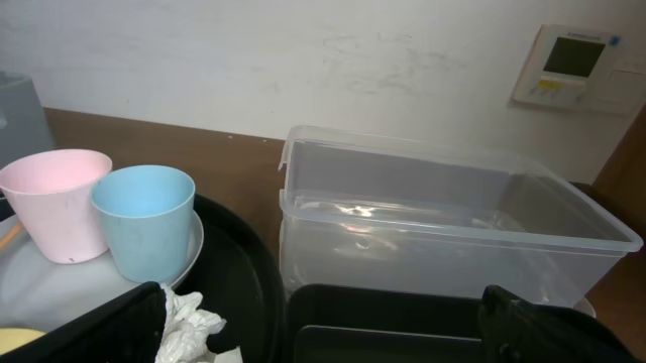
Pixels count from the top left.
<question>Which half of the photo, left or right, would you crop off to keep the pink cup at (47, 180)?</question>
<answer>right</answer>
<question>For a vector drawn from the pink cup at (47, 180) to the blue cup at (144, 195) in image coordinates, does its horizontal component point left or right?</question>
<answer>right</answer>
